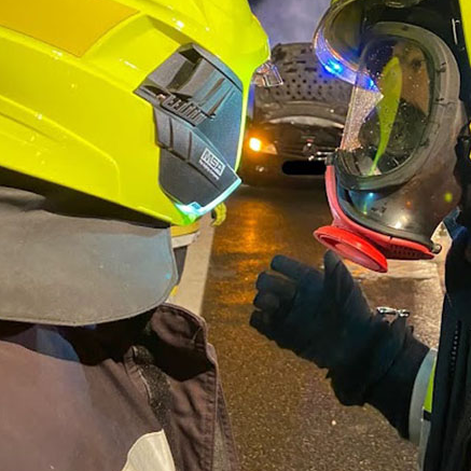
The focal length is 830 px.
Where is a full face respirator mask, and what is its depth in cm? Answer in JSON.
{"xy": [397, 149], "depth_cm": 76.4}
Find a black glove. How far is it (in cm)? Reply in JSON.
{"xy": [340, 333], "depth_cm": 93.6}
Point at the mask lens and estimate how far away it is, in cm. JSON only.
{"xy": [387, 107], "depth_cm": 78.3}
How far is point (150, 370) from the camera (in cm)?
65.8
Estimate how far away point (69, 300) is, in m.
0.54
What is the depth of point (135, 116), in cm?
59.9
